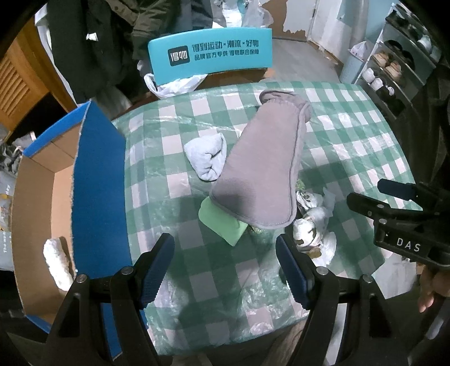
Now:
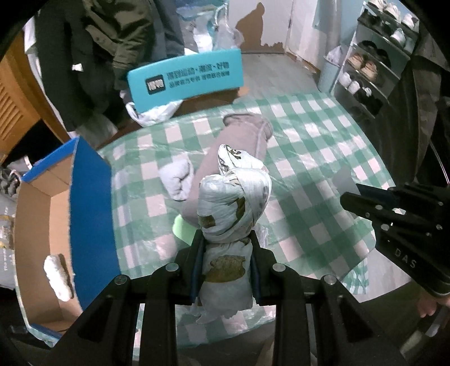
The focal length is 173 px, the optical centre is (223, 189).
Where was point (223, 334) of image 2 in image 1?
[247, 333]
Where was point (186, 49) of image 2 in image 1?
[214, 23]
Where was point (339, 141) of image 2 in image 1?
[370, 136]
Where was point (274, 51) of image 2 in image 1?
[296, 38]
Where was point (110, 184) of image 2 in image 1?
[123, 158]
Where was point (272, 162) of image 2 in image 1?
[307, 147]
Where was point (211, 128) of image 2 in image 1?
[243, 104]
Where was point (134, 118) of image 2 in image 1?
[152, 91]
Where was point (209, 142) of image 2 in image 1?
[241, 119]
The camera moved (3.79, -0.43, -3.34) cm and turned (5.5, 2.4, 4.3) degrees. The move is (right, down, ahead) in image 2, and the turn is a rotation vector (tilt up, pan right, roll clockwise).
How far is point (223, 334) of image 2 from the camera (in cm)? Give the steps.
In image 1: (247, 333)
Lens distortion: too large to triangulate
Estimated depth ≈ 17.4 cm
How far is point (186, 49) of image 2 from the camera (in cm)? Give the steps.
In image 1: (214, 23)
Lens distortion: too large to triangulate
Estimated depth ≈ 38.0 cm
